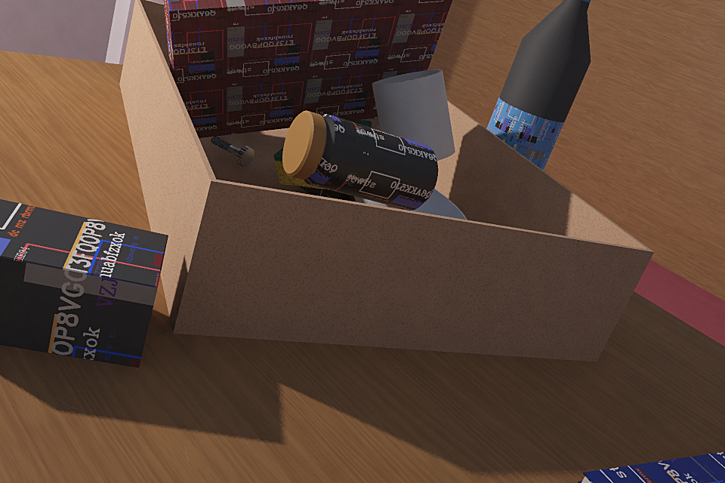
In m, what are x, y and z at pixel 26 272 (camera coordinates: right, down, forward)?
(-0.199, 0.019, 0.436)

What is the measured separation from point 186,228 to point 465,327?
245mm

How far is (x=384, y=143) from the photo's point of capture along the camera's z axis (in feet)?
2.024

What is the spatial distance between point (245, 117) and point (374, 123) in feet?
0.766

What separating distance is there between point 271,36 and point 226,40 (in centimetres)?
4.3

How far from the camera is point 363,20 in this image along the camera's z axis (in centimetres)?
71.9

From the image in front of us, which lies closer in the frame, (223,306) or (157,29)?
(223,306)

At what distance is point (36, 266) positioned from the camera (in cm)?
43.6

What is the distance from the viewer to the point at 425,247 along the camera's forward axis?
56.3cm

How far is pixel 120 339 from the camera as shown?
18.33 inches

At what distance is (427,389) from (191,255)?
0.671ft

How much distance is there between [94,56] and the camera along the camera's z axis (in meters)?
2.913

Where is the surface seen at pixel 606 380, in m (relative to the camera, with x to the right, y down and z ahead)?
(0.221, 0.127, 0.668)

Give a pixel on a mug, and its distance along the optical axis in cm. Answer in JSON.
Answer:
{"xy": [416, 109], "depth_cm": 74.0}

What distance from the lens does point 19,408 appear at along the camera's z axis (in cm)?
41.3

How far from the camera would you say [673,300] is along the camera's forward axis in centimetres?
292.6

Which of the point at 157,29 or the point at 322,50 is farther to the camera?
the point at 157,29

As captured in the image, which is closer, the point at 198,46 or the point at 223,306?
the point at 223,306
